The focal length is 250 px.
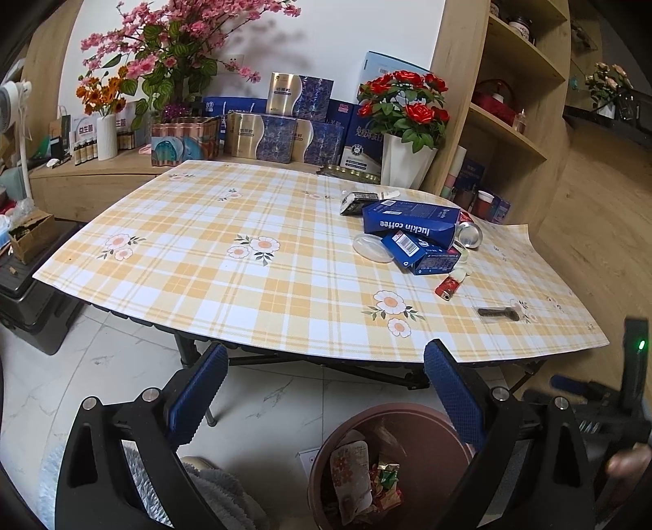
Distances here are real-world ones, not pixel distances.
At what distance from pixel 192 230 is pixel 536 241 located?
1114mm

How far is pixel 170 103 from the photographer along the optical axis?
679 mm

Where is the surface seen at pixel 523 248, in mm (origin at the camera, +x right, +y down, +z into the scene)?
(667, -77, 645)

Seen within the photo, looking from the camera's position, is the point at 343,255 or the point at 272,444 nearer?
the point at 343,255

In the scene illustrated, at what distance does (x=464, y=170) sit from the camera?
891 mm

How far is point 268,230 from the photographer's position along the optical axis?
34.9cm

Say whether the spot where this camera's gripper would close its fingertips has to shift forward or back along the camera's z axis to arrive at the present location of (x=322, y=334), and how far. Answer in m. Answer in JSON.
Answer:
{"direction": "forward", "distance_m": 0.090}

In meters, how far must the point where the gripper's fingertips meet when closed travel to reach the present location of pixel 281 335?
0.090

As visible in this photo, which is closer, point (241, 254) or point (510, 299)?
point (241, 254)

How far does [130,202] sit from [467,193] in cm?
97.5

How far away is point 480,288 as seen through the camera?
1.145ft

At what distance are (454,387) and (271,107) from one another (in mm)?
904

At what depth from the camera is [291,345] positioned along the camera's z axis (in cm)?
20.4

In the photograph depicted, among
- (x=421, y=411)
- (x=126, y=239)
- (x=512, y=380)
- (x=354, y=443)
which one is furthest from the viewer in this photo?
(x=512, y=380)

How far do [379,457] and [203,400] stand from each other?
0.490 meters

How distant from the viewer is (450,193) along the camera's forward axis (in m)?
0.738

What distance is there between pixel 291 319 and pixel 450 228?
246mm

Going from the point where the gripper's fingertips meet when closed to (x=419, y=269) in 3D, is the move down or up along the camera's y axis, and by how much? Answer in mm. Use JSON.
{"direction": "up", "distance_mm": 37}

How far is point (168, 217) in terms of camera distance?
0.322 meters

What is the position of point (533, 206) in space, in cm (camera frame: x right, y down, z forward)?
(79.3, -24.6, 68.2)

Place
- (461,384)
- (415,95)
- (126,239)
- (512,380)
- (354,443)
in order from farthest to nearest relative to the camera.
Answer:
(512,380) > (415,95) > (354,443) > (126,239) > (461,384)

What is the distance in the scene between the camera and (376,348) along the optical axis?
21.9cm

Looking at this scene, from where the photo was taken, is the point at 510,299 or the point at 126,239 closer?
the point at 126,239

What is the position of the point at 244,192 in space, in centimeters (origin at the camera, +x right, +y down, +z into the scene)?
(-15.2, -14.9, 44.5)

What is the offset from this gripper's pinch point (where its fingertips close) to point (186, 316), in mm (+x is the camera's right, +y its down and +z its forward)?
(-123, 6, 68)

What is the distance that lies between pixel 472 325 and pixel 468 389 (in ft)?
0.817

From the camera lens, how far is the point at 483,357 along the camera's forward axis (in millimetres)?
230
